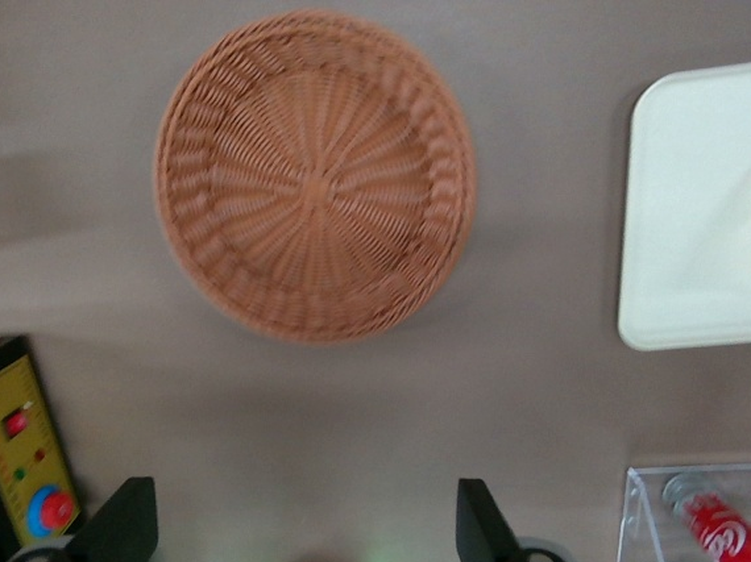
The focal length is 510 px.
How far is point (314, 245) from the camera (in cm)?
52.2
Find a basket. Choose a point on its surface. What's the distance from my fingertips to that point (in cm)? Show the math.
Where the fingertips would meet: at (310, 486), depth ≈ 16.3 cm
Basket: at (315, 174), depth ≈ 49.6 cm
Ahead = object depth - fingertip depth = 49.6 - 16.3 = 33.3 cm
Right of the fingertips ≈ -2.0 cm
Down from the fingertips ≈ -19.7 cm
Straight-line distance = √(ahead² + right² + down²) = √(33.3² + (-2.0)² + (-19.7)²) = 38.7 cm
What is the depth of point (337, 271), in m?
0.528
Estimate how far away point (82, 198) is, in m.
0.535
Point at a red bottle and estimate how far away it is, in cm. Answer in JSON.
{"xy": [723, 533], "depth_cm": 51.6}
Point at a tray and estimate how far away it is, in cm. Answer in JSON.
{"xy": [695, 212], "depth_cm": 49.4}
